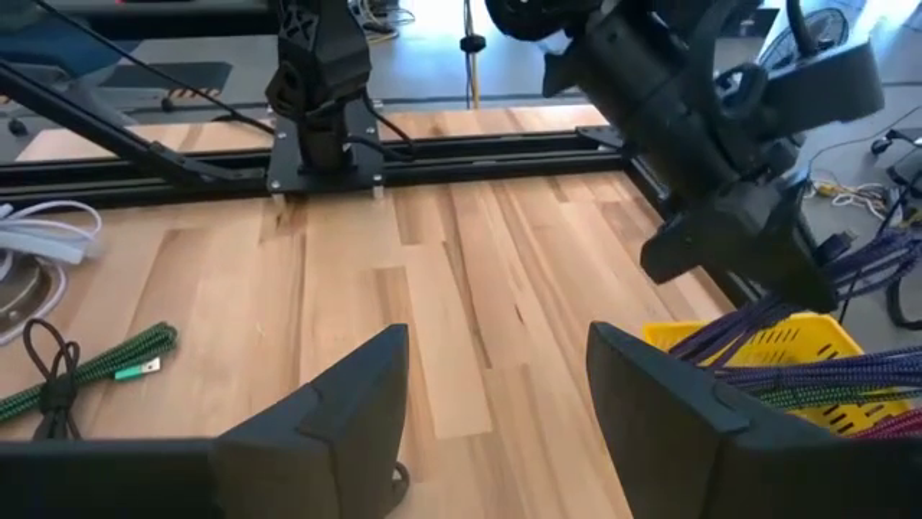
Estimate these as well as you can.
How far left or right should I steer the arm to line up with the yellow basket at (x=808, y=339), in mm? 257 millimeters right to line up with the yellow basket at (x=808, y=339).
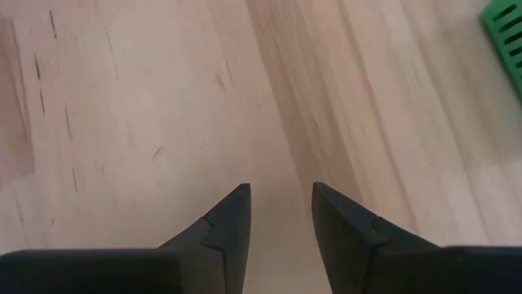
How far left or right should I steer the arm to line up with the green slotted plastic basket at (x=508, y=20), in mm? 118 millimeters right to line up with the green slotted plastic basket at (x=508, y=20).
